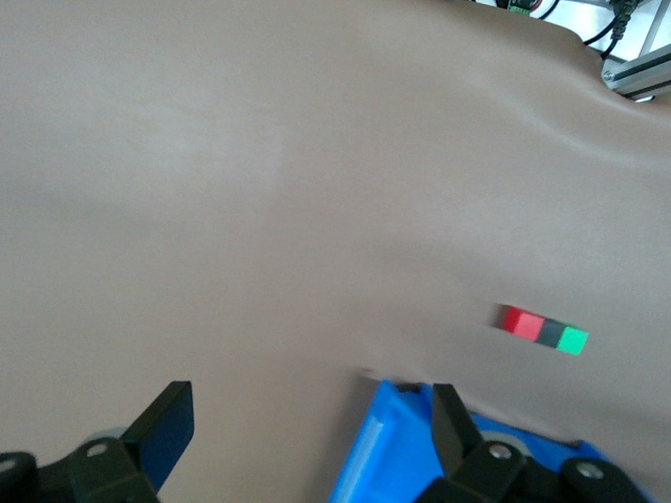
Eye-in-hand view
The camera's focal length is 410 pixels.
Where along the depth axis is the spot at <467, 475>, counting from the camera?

Estimated at 4 inches.

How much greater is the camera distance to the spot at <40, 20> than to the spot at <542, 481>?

16 inches more distance.

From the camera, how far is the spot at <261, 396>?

That's 22 inches.

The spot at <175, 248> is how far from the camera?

Around 21 inches.

